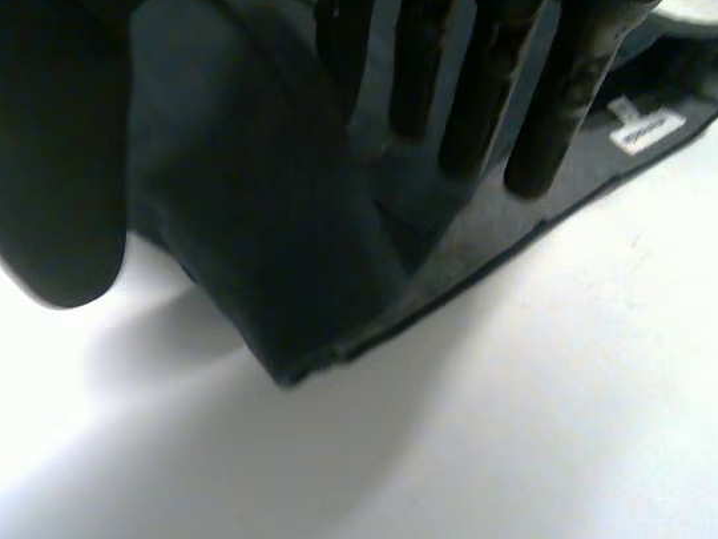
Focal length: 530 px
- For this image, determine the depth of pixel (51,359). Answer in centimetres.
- About 13.9cm
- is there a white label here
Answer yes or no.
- Yes
